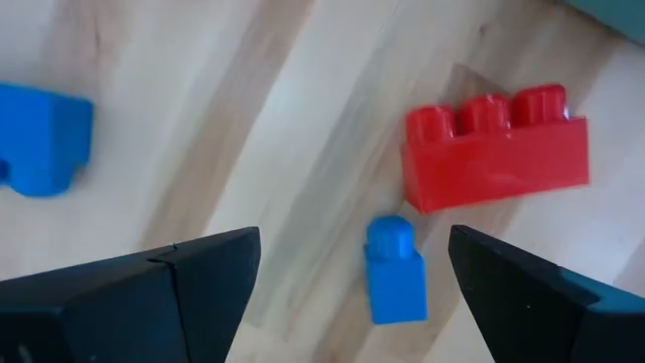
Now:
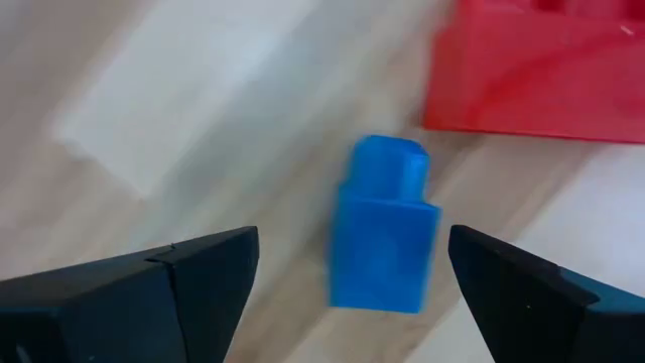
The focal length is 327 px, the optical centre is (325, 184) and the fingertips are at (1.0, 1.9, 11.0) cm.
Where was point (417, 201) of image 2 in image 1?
[410, 255]
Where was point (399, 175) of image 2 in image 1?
[396, 241]
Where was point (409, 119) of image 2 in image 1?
[397, 199]
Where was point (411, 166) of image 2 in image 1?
[402, 235]
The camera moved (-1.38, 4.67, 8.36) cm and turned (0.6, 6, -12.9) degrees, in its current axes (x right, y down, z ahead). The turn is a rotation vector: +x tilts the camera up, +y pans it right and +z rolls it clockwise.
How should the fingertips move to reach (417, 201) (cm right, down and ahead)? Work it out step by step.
Match in image 1: (410, 255)
Lens distortion: small
With the camera's turn undone = (410, 255) rotated by (-0.6, -6, 12.9) degrees = (357, 270)
Parallax in y = 270 - 201 = 69 px
Pixels from centre = 270 - 184 = 86 px
Depth = (focal length × move down - pixels from centre × move ahead) / parallax = (327 × 4.67 - 86 × 8.36) / 69 = (1527.09 - 718.96) / 69 = 808.13 / 69 = 11.7 cm
Right of the camera = (x - centre x) × depth / focal length = (417 - 325) × 11.7 / 327 = 3.3 cm
Down from the camera = (y - centre y) × depth / focal length = (201 - 184) × 11.7 / 327 = 0.6 cm
Offset = (right, down, depth) - fingertips = (3.3, 0.6, 11.7) - (1.0, 1.9, 11.0) = (2.3, -1.3, 0.7) cm
Between the fingers? maybe
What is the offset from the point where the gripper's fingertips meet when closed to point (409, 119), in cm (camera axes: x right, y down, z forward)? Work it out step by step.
Match in image 1: (397, 199)
Lens distortion: small
With the camera's turn undone = (397, 199) rotated by (-0.6, -6, 12.9) degrees = (357, 214)
Parallax in y = 214 - 119 = 95 px
Pixels from centre = 214 - 184 = 30 px
Depth = (focal length × move down - pixels from centre × move ahead) / parallax = (327 × 4.67 - 30 × 8.36) / 95 = (1527.09 - 250.8) / 95 = 1276.29 / 95 = 13.4 cm
Right of the camera = (x - centre x) × depth / focal length = (409 - 325) × 13.4 / 327 = 3.4 cm
Down from the camera = (y - centre y) × depth / focal length = (119 - 184) × 13.4 / 327 = -2.7 cm
Offset = (right, down, depth) - fingertips = (3.4, -2.7, 13.4) - (1.0, 1.9, 11.0) = (2.4, -4.6, 2.4) cm
Between the fingers? no
